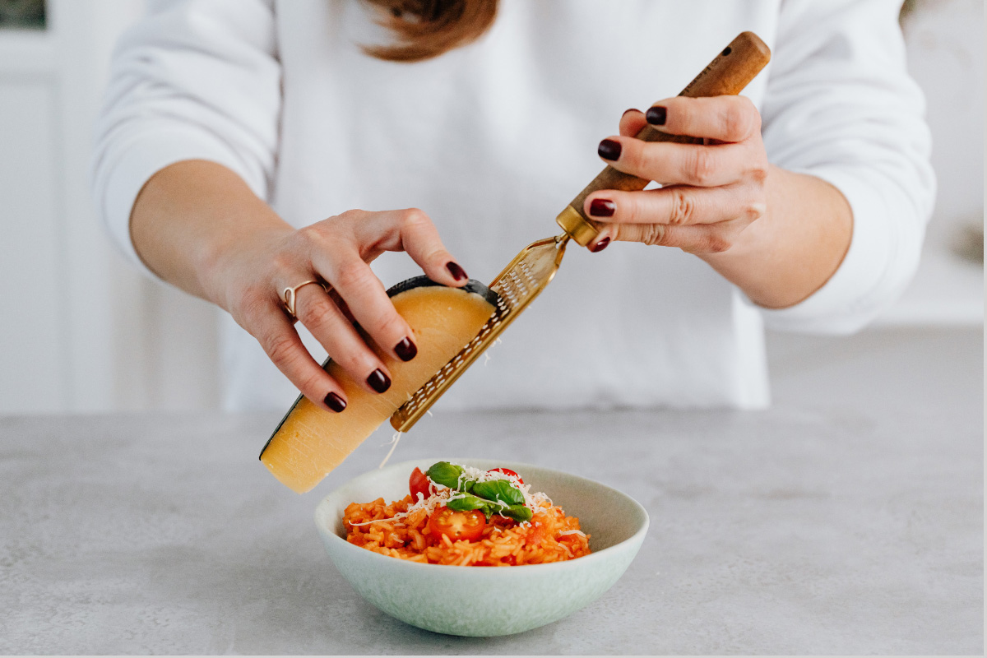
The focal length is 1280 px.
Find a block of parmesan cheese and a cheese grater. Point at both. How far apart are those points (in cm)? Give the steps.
Block of parmesan cheese: at (367, 409), depth ~ 74.9 cm
Cheese grater: at (577, 227), depth ~ 70.7 cm
Gap in the image plane ~ 15.9 cm
Depth gap = 74.9 - 70.7 = 4.2 cm
Distance = sqrt(gap in the image plane**2 + depth gap**2) = sqrt(15.9**2 + 4.2**2) = 16.4 cm
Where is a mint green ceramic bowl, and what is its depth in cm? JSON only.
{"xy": [489, 585], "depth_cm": 65.0}
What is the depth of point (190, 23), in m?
1.108
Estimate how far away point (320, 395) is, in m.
0.730
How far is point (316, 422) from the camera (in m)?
0.749
